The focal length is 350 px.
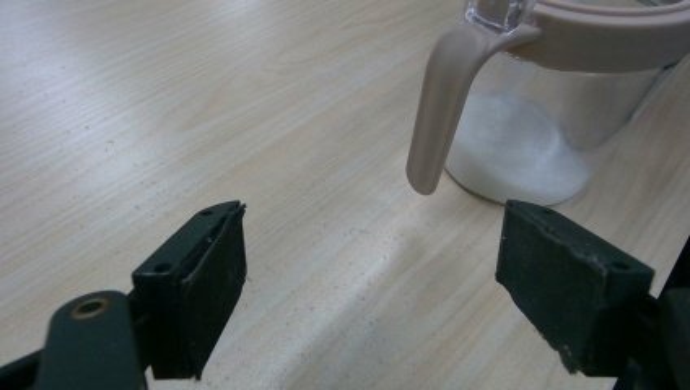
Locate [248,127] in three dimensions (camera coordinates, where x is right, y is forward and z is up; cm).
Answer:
(-6.0, 21.8, 4.2)

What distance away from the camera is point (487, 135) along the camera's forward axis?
199 mm

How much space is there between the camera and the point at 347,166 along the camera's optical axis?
0.196 meters

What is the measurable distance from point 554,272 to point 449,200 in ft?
0.346

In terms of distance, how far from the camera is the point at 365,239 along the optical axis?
16.6cm

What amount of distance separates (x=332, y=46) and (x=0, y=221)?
23.1 cm

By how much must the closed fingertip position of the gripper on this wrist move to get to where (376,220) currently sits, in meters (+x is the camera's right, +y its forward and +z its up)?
(0.006, 0.059, -0.005)

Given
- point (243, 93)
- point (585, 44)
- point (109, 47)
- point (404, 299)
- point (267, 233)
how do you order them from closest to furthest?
point (585, 44) < point (404, 299) < point (267, 233) < point (243, 93) < point (109, 47)

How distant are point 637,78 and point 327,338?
14.6 cm

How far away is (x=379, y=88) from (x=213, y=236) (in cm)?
18.7

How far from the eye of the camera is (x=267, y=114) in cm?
22.6

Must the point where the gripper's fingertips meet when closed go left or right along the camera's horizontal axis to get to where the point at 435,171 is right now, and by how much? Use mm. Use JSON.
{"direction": "right", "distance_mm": 27}

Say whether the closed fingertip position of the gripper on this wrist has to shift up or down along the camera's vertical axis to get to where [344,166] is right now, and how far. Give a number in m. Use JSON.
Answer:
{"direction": "up", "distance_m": 0.023}

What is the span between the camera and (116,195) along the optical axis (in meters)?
0.186

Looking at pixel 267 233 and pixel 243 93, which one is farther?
pixel 243 93

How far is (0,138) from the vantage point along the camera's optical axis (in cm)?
21.6

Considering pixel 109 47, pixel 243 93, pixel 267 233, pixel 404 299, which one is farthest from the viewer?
pixel 109 47

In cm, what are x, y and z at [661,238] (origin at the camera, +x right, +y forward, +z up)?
(14.6, 16.2, -2.0)

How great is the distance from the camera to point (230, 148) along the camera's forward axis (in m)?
0.206

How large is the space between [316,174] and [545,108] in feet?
0.381

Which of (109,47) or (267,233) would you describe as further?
(109,47)

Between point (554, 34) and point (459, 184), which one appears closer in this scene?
point (554, 34)

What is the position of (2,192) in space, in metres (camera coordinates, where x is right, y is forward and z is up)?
(-0.185, 0.189, 0.001)

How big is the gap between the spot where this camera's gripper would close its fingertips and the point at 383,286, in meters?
0.050

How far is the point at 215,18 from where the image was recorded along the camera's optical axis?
311mm

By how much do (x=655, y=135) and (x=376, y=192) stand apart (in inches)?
6.66

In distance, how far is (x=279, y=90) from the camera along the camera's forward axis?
242 mm
